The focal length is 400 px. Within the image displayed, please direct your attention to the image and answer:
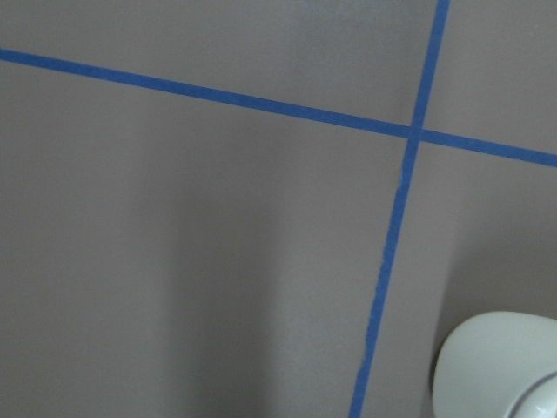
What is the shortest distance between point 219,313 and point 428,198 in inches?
8.05

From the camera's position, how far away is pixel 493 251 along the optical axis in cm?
33.6

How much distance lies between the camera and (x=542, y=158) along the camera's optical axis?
0.330 meters

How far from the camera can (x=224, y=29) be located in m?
0.340

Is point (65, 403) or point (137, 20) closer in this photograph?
point (137, 20)

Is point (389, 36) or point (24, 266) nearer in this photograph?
point (389, 36)

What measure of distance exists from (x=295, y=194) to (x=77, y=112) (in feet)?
0.666

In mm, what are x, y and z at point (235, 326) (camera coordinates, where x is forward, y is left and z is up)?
(353, 39, -105)

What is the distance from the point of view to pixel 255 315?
1.153 feet

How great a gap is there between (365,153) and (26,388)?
14.67 inches

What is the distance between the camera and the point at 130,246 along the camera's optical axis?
35.5 centimetres

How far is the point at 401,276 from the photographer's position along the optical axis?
0.342 m

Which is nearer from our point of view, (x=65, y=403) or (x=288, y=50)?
(x=288, y=50)

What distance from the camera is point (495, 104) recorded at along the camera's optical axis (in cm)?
33.0

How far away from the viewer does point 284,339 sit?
351 millimetres

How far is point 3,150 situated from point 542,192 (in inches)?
18.31

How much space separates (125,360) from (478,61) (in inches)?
15.60

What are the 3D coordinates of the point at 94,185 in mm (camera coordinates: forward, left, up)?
(354, 163, 19)

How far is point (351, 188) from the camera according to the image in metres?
0.341

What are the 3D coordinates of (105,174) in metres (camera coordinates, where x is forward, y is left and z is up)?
(0.353, 0.152, 0.029)

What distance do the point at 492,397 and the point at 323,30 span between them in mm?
293
